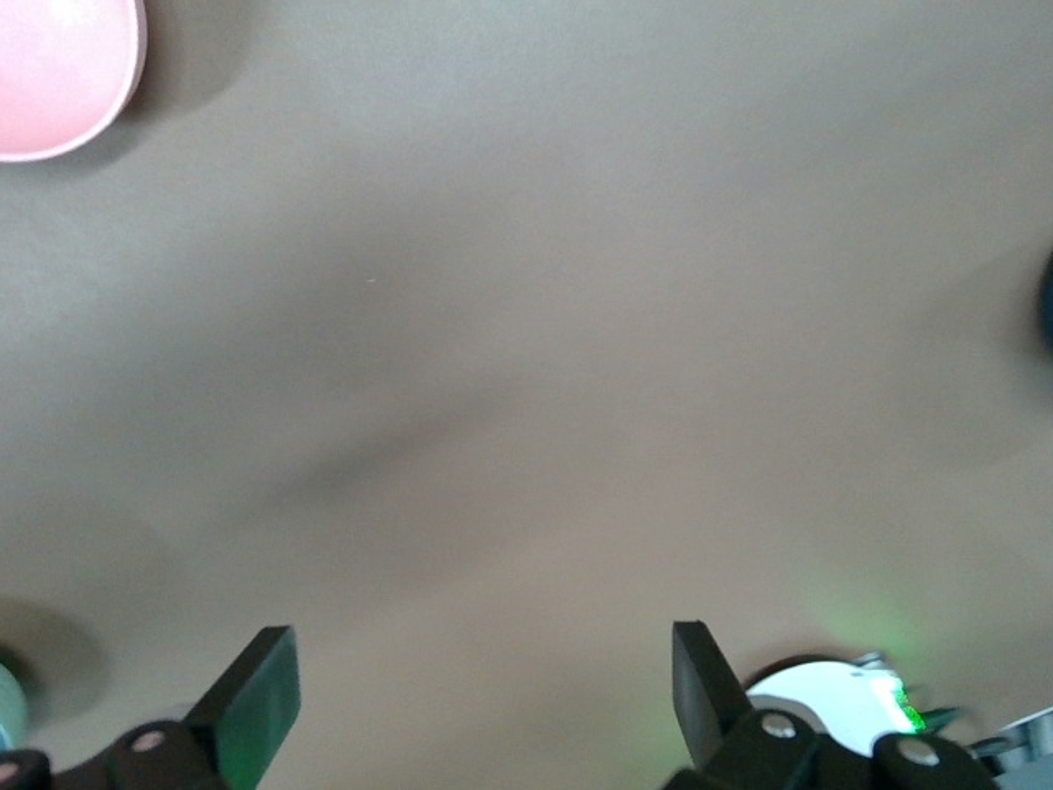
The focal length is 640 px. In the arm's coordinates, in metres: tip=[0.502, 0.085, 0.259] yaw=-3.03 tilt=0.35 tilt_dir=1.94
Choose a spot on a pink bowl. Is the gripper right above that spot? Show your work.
Pink bowl: at (58, 74)
Spot straight below the gripper: (468, 312)
Gap right in the image ≈ -0.188 m
Gap up in the image ≈ 0.134 m
Image right, in the arm's axes = (cos(yaw), sin(yaw)) = (cos(-3.03), sin(-3.03)) = (-0.994, -0.111)
Image up, in the arm's axes = (-sin(yaw), cos(yaw)) = (0.111, -0.994)
Move = gap right × image right + gap up × image up = -0.188 × (-0.994, -0.111) + 0.134 × (0.111, -0.994) = (0.202, -0.112) m
Goal = tip + move = (0.502, 0.085) + (0.202, -0.112) = (0.704, -0.027) m
Length of the move = √(0.202² + (-0.112)²) = 0.231 m
Lined up (within 0.02 m)? 0.231 ≥ 0.02, so no
